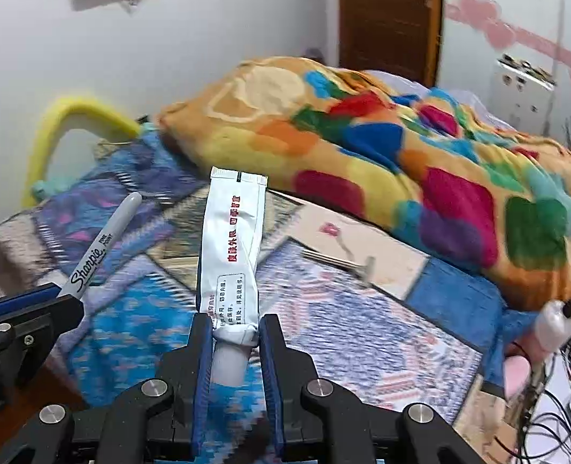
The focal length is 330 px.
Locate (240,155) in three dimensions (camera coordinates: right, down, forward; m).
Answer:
(-0.088, -0.153, 0.648)

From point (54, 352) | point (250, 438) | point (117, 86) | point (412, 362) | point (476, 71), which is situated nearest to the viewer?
point (250, 438)

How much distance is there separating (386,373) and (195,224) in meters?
0.364

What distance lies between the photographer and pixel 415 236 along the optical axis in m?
0.521

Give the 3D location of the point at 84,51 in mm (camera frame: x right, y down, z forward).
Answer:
(-740, -723, 963)

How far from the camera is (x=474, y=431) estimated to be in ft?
0.994

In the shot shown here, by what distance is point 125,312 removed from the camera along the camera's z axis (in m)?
0.384

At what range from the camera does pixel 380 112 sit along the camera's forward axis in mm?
678

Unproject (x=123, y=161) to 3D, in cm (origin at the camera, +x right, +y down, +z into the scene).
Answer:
(-36.8, -16.8, 68.6)

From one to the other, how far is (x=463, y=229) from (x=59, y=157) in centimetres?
132.3

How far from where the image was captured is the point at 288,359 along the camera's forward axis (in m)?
0.094

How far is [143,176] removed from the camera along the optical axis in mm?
631

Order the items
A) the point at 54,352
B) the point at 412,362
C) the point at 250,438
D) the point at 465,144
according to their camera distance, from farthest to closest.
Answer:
the point at 465,144
the point at 54,352
the point at 412,362
the point at 250,438

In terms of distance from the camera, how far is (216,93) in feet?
2.578

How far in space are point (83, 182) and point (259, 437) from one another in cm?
58.0

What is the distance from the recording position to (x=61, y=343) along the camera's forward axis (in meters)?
0.365

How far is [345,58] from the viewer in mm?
2625

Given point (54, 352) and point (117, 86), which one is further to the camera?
point (117, 86)

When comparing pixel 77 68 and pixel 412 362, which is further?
pixel 77 68

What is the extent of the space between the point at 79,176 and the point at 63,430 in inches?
54.89

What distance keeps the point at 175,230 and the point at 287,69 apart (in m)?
0.565

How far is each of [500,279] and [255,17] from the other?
1.956 meters

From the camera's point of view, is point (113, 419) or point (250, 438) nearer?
point (113, 419)
